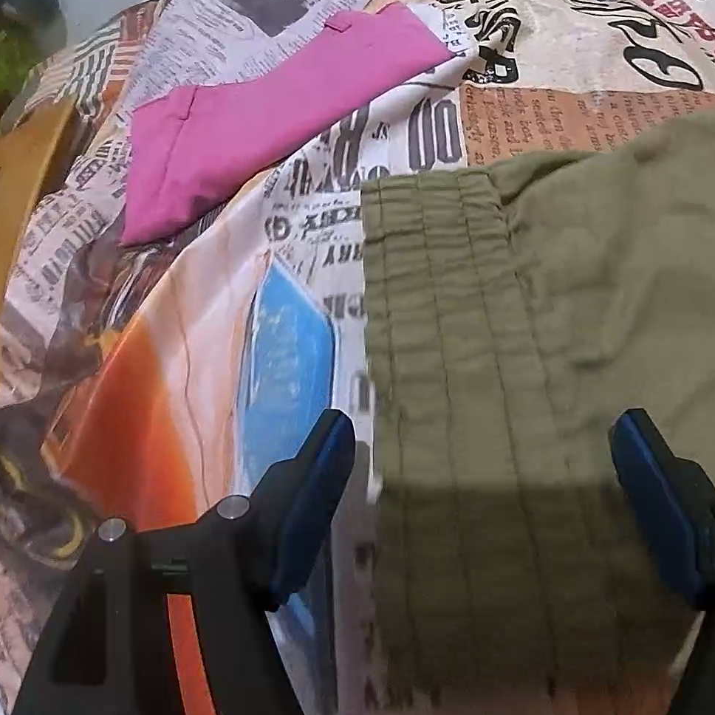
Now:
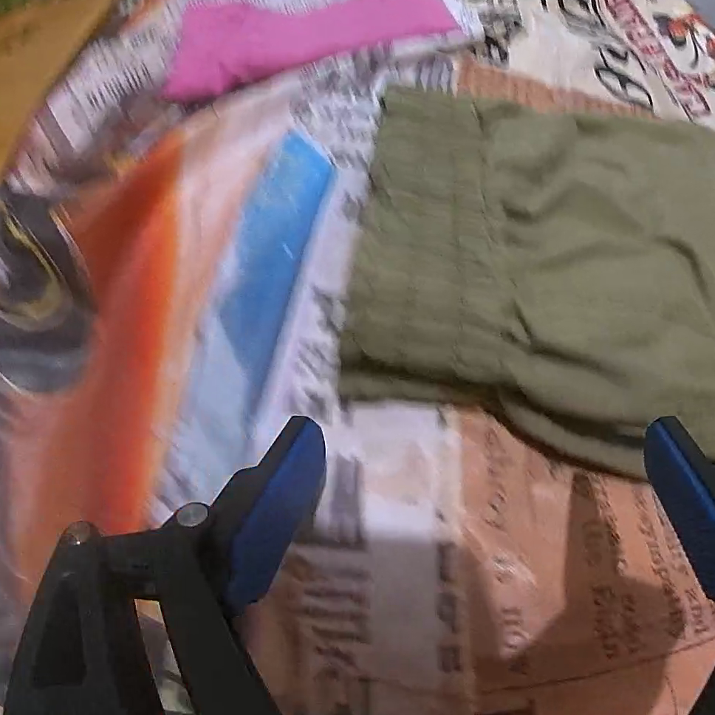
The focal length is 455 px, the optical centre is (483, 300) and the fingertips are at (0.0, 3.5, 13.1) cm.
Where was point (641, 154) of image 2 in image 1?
[707, 167]
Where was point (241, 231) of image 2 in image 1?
[240, 441]
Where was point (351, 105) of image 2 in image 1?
[338, 202]
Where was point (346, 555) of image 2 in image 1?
out of view
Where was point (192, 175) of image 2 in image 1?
[171, 358]
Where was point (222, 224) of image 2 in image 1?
[220, 429]
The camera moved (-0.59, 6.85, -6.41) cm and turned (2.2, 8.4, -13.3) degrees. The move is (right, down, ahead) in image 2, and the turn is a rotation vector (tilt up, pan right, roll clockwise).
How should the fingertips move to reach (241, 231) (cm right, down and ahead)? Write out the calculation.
Match in image 1: (240, 441)
Lens distortion: too large to triangulate
Depth ≈ 19.9 cm
Right of the camera ≈ -11.9 cm
Down from the camera ≈ -3.4 cm
From the fingertips = (right, down, depth) - fingertips = (-11.9, -3.4, 19.9) - (0.0, 3.5, 13.1) = (-11.9, -6.9, 6.8) cm
Between the fingers? no
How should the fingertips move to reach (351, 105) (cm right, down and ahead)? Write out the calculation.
Match in image 1: (338, 202)
Lens distortion: too large to triangulate
Depth ≈ 27.7 cm
Right of the camera ≈ -8.9 cm
Down from the camera ≈ -13.1 cm
From the fingertips = (right, down, depth) - fingertips = (-8.9, -13.1, 27.7) - (0.0, 3.5, 13.1) = (-8.9, -16.6, 14.6) cm
Between the fingers? no
